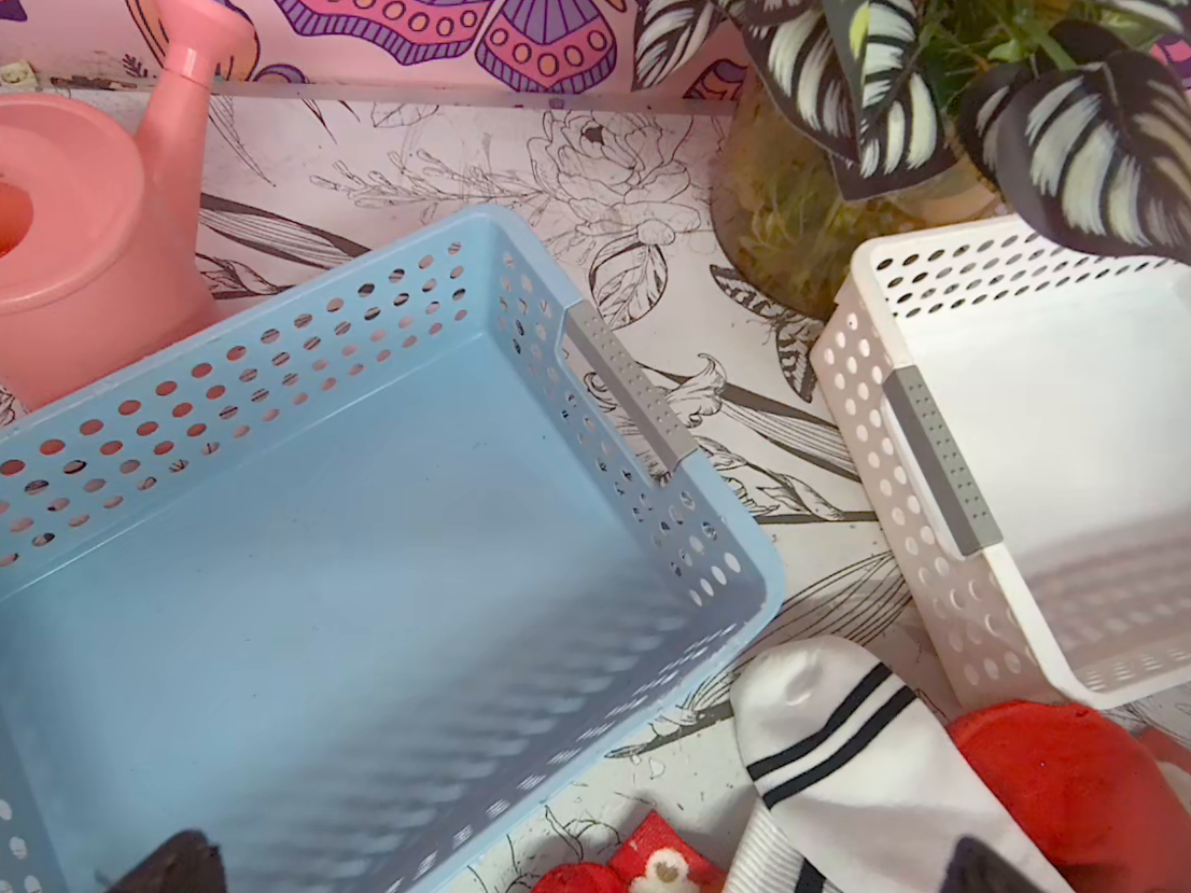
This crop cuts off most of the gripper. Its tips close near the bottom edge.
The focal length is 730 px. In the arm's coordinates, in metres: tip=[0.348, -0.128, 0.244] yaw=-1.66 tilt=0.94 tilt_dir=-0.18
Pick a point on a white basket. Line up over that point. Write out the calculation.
White basket: at (1149, 486)
Where the gripper would land: (511, 865)
Offset right in the image: about 0.351 m
Offset up in the image: about 0.176 m
Image right, in the arm's axes = (cos(yaw), sin(yaw)) = (cos(-1.66), sin(-1.66)) = (-0.089, -0.996)
Image up, in the arm's axes = (-sin(yaw), cos(yaw)) = (0.996, -0.089)
Move = offset right * image right + offset up * image up = 0.351 * (-0.089, -0.996) + 0.176 * (0.996, -0.089) = (0.144, -0.365) m
Goal = tip + move = (0.348, -0.128) + (0.144, -0.365) = (0.492, -0.493) m
Length of the move = sqrt(0.144^2 + (-0.365)^2) = 0.392 m
Lined up before the move (within 0.02 m)? 0.392 >= 0.02, so no
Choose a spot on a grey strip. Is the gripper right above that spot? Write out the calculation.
Grey strip: at (912, 414)
Where the gripper would land: (511, 865)
Offset right in the image: about 0.162 m
Offset up in the image: about 0.162 m
Image right, in the arm's axes = (cos(yaw), sin(yaw)) = (cos(-1.66), sin(-1.66)) = (-0.089, -0.996)
Image up, in the arm's axes = (-sin(yaw), cos(yaw)) = (0.996, -0.089)
Move = offset right * image right + offset up * image up = 0.162 * (-0.089, -0.996) + 0.162 * (0.996, -0.089) = (0.147, -0.176) m
Goal = tip + move = (0.348, -0.128) + (0.147, -0.176) = (0.495, -0.304) m
Length of the move = sqrt(0.147^2 + (-0.176)^2) = 0.229 m
Lined up (within 0.02 m)? 0.229 >= 0.02, so no
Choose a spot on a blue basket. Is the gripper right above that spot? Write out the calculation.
Blue basket: at (309, 589)
Where the gripper would land: (511, 865)
Offset right in the image: about -0.098 m
Offset up in the image: about 0.106 m
Image right, in the arm's axes = (cos(yaw), sin(yaw)) = (cos(-1.66), sin(-1.66)) = (-0.089, -0.996)
Image up, in the arm's axes = (-sin(yaw), cos(yaw)) = (0.996, -0.089)
Move = offset right * image right + offset up * image up = -0.098 * (-0.089, -0.996) + 0.106 * (0.996, -0.089) = (0.114, 0.088) m
Goal = tip + move = (0.348, -0.128) + (0.114, 0.088) = (0.462, -0.040) m
Length of the move = sqrt(0.114^2 + 0.088^2) = 0.144 m
Lined up (within 0.02 m)? 0.144 >= 0.02, so no
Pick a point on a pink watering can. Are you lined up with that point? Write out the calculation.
Pink watering can: at (29, 217)
Where the gripper would land: (511, 865)
Offset right in the image: about -0.193 m
Offset up in the image: about 0.203 m
Image right, in the arm's axes = (cos(yaw), sin(yaw)) = (cos(-1.66), sin(-1.66)) = (-0.089, -0.996)
Image up, in the arm's axes = (-sin(yaw), cos(yaw)) = (0.996, -0.089)
Move = offset right * image right + offset up * image up = -0.193 * (-0.089, -0.996) + 0.203 * (0.996, -0.089) = (0.219, 0.174) m
Goal = tip + move = (0.348, -0.128) + (0.219, 0.174) = (0.567, 0.046) m
Length of the move = sqrt(0.219^2 + 0.174^2) = 0.280 m
Lined up (within 0.02 m)? 0.280 >= 0.02, so no
